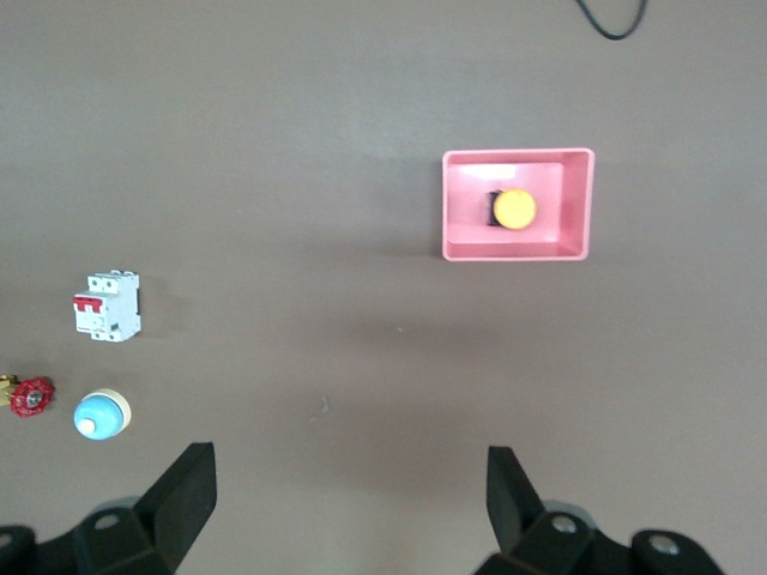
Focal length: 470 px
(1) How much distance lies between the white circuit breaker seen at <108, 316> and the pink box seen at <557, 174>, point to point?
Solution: 535 millimetres
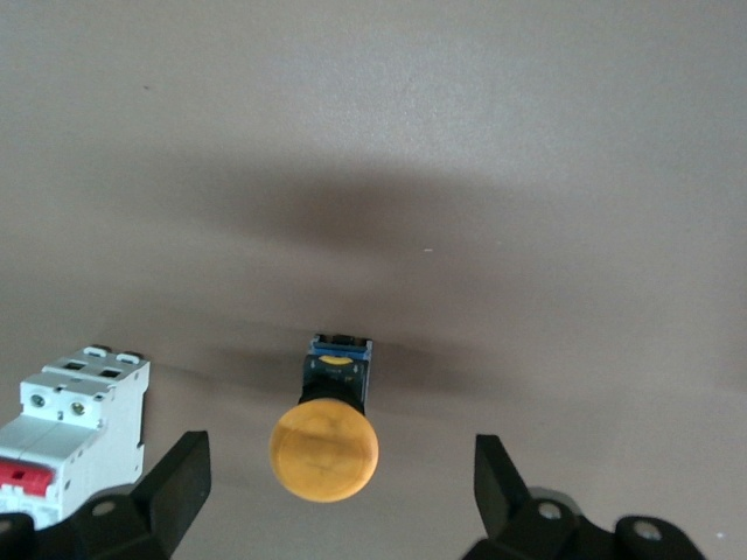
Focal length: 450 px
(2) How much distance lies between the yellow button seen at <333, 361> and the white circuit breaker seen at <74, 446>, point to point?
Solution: 114 millimetres
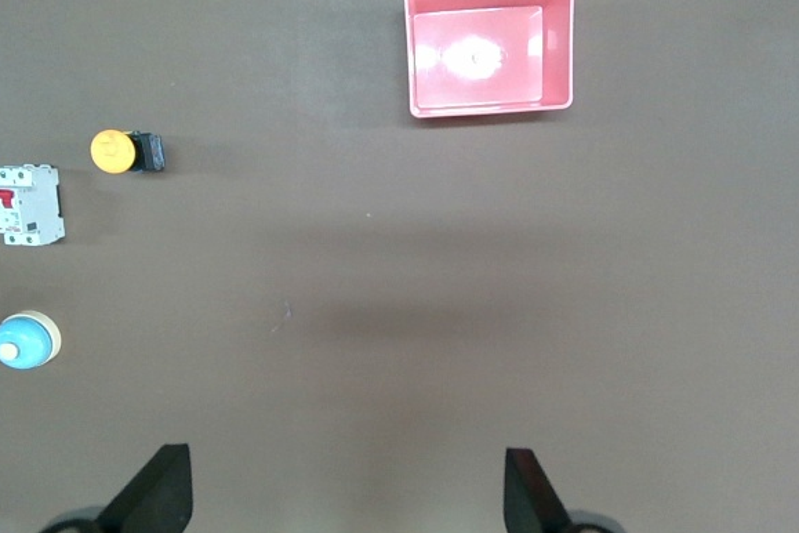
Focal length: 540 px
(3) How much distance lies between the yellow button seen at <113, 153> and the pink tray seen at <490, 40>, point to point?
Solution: 372 millimetres
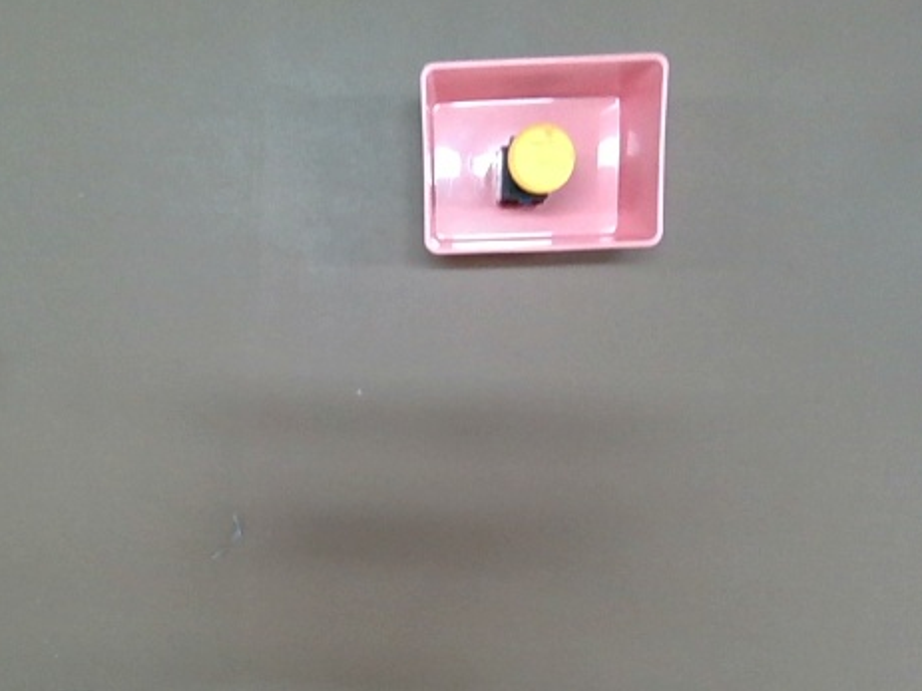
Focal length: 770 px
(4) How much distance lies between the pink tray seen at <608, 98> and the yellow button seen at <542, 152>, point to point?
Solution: 108 millimetres
